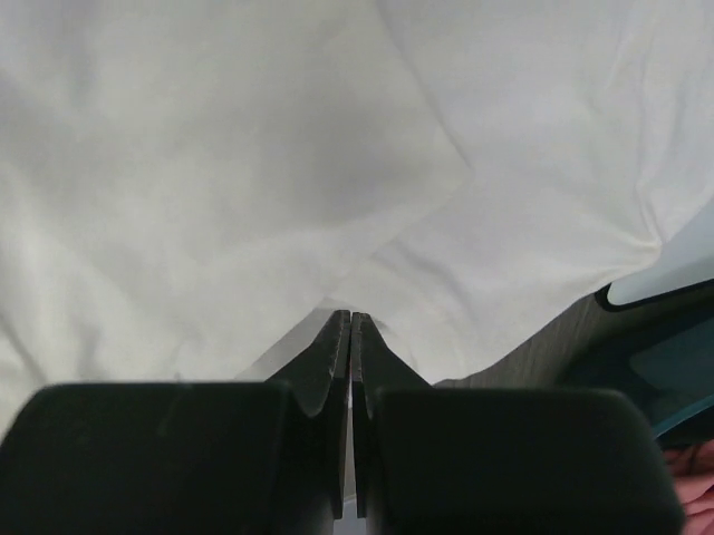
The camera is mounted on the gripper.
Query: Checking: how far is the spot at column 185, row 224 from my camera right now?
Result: Approx. 16.9 cm
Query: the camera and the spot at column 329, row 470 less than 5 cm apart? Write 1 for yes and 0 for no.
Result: 0
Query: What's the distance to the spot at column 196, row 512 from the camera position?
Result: Approx. 2.9 cm
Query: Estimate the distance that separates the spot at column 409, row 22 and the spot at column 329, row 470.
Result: Approx. 14.4 cm
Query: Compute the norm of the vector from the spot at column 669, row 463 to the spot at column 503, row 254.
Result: Approx. 18.1 cm
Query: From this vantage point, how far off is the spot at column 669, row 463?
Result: Approx. 27.0 cm
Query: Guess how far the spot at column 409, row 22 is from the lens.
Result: Approx. 14.9 cm
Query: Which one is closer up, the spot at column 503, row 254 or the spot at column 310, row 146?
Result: The spot at column 310, row 146
